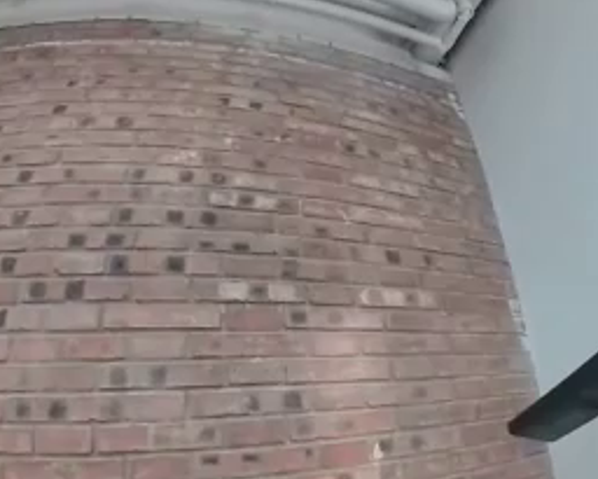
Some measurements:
- point [367, 117] depth estimate (millimetres): 1179
- estimated 3D distance, point [185, 307] to point [494, 101] (millimetres): 1240
- estimated depth of point [494, 101] (millimetres): 1212
- more distant: point [421, 68] or point [314, 314]: point [421, 68]
- point [185, 307] distance to camera (millimetres): 727
- measured distance point [421, 68] to point [300, 405] (millimetres): 1437
- depth to point [543, 127] (millimetres): 960
- point [300, 405] depth estimate (millimetres): 656
